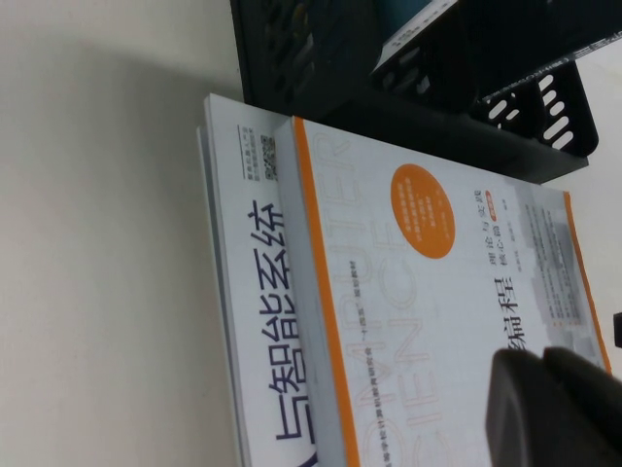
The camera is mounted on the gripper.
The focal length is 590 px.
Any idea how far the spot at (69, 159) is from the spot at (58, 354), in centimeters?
9.7 cm
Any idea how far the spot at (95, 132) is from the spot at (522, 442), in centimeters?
27.4 cm
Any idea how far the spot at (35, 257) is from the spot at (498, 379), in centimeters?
22.1 cm
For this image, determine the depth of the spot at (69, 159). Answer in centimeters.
29.1 cm
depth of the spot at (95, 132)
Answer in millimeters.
306 mm
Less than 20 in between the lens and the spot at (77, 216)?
yes
